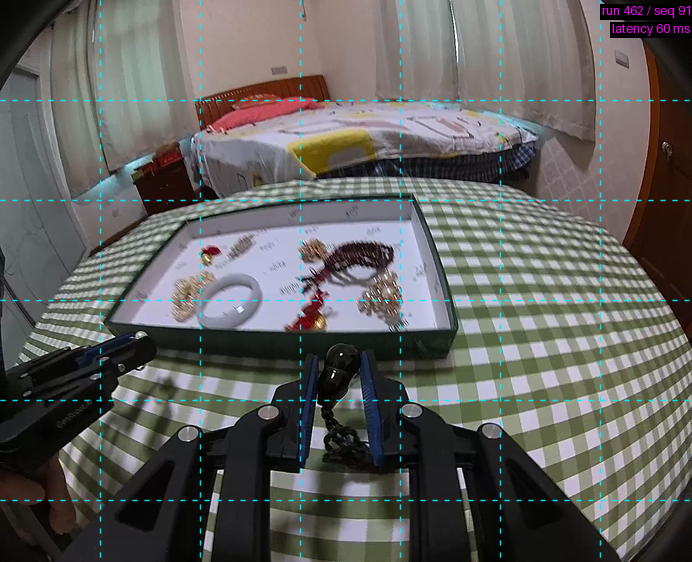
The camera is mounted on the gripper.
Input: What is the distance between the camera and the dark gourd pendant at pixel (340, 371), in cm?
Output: Its depth is about 11.8 cm.
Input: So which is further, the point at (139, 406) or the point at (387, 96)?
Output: The point at (387, 96) is deeper.
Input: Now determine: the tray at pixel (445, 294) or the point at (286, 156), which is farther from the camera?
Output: Probably the point at (286, 156).
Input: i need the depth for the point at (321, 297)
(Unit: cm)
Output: 20.9 cm, roughly.
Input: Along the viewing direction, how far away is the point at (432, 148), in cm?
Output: 68.1 cm, roughly.
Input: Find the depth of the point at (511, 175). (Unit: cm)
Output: About 117.1 cm.
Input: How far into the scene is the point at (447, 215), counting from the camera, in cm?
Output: It's 32.3 cm away.
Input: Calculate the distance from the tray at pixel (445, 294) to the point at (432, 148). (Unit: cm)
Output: About 70.6 cm apart.
